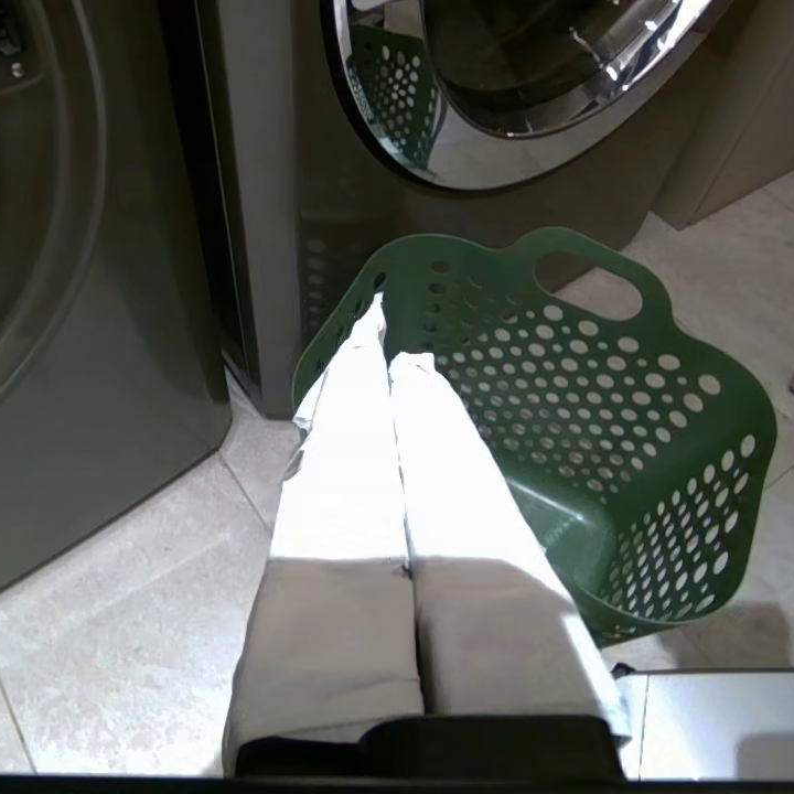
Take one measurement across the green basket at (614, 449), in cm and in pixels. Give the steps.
Physical size ≈ 40.3 cm
Opposite edges: (372, 257), (748, 556)
Apparent size = √((748 − 372)² + (556 − 257)²) = 480 px
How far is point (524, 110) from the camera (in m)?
0.661
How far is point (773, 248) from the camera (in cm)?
109.0
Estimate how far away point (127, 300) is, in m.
0.609
